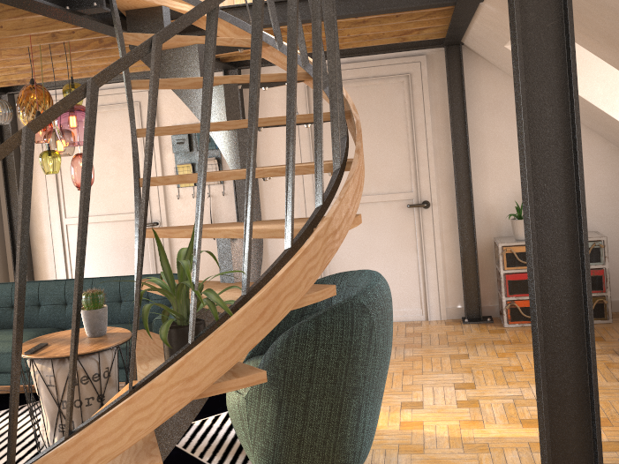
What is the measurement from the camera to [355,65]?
6.76 meters

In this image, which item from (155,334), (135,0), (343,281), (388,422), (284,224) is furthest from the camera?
(388,422)

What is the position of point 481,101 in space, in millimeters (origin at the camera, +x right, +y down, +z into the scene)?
(1462, -1117, 6685)

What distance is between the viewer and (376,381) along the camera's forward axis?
152 inches

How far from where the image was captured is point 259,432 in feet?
12.6

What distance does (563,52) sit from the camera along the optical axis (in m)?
2.02

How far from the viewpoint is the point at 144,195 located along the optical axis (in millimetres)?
2551

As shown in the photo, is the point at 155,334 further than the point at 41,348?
No

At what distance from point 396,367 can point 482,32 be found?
2431 millimetres

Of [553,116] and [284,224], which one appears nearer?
[553,116]

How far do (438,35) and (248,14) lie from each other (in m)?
2.33

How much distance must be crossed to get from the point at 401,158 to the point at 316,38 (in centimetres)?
383

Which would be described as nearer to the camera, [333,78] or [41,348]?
[333,78]

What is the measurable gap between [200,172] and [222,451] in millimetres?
2236

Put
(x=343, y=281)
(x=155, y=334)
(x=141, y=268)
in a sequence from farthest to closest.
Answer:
(x=343, y=281), (x=155, y=334), (x=141, y=268)

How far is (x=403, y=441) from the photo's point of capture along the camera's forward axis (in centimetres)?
434

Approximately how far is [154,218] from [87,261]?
795 mm

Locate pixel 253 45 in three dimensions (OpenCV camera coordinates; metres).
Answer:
(-0.20, -0.67, 2.76)

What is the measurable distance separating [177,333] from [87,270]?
4883 mm

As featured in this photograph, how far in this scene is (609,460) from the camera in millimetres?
3924

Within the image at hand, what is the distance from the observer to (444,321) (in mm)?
6887

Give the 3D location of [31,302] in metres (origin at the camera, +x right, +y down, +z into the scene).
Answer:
(-2.12, 0.54, 5.90)

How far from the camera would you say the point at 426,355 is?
5.90 metres
